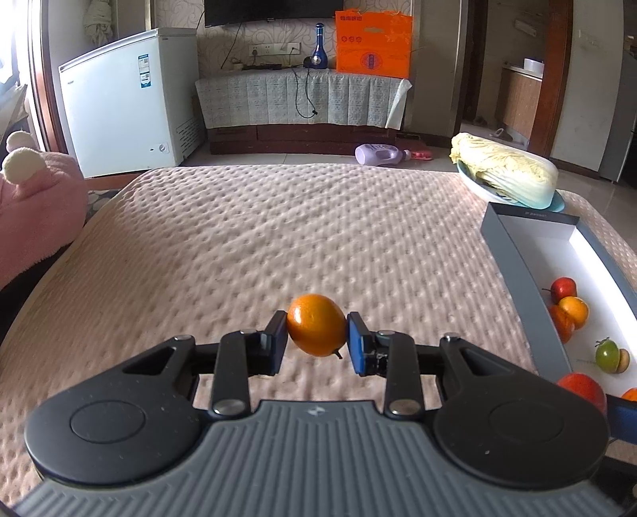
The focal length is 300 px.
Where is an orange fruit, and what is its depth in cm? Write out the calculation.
Location: (317, 325)
Endpoints: (316, 294), (316, 356)
Apparent span = 356 − 294 = 62 px
Actual span ≈ 3.0 cm
Distance from the camera = focal length × actual span / apparent span = 300 × 3.0 / 62 = 14.5 cm
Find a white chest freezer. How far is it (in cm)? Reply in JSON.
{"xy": [129, 94], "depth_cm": 126.5}
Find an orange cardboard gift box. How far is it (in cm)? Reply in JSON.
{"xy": [372, 42], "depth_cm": 128.9}
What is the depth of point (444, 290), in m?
0.267
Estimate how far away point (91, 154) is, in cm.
148.2
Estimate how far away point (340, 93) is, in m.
1.487
